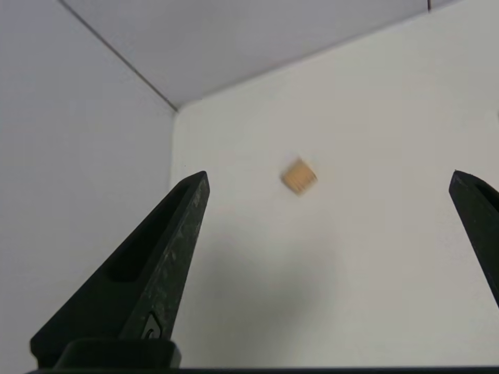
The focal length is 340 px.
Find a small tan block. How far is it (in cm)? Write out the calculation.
Location: (299, 177)
Opposite edges: (287, 187), (309, 165)
Apparent size = sqrt((309 - 287)**2 + (187 - 165)**2) = 31 px
Actual size ~ 3.6 cm
Distance = focal length * actual size / apparent size = 340 * 3.6 / 31 = 39.5 cm
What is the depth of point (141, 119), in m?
0.472
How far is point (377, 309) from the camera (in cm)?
31.6
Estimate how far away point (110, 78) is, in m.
0.438
